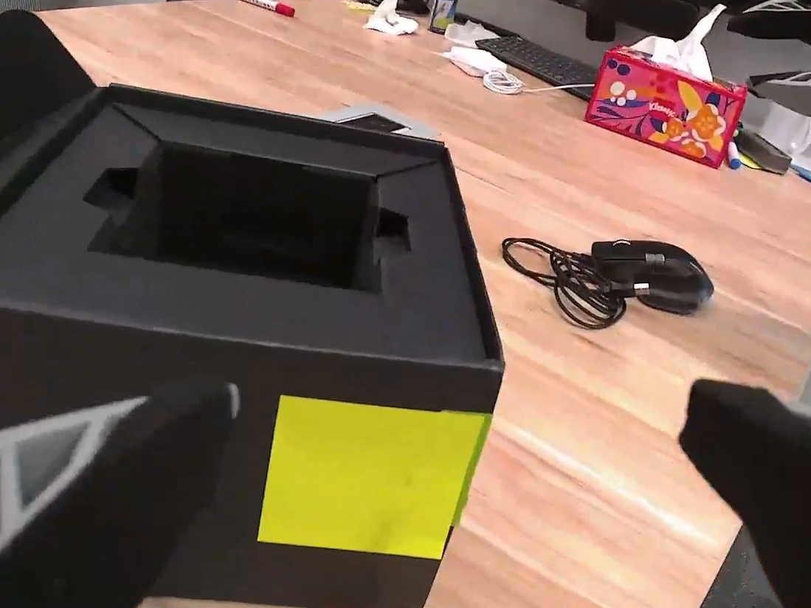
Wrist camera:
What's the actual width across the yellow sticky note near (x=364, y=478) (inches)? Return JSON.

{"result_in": 3.1}

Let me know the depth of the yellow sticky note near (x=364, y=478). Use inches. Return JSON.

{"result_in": 10.8}

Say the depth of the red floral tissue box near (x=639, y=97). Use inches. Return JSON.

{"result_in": 44.4}

